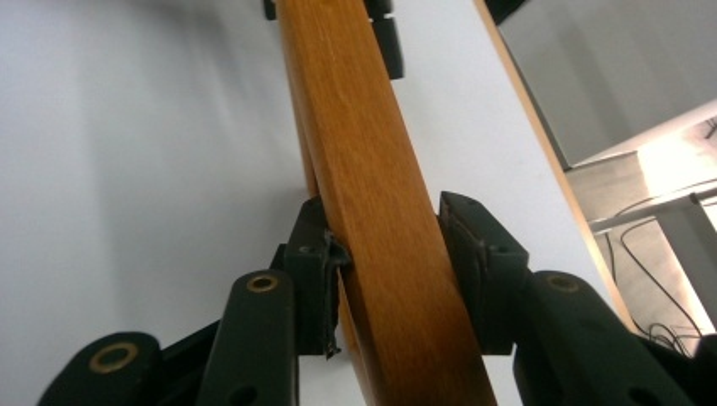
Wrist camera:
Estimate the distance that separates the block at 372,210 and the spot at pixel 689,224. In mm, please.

1789

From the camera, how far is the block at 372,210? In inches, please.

3.2

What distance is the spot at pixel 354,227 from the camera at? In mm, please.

81

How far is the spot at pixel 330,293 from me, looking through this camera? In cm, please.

7.7

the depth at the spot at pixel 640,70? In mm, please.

1346

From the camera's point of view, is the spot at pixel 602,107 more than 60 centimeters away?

yes

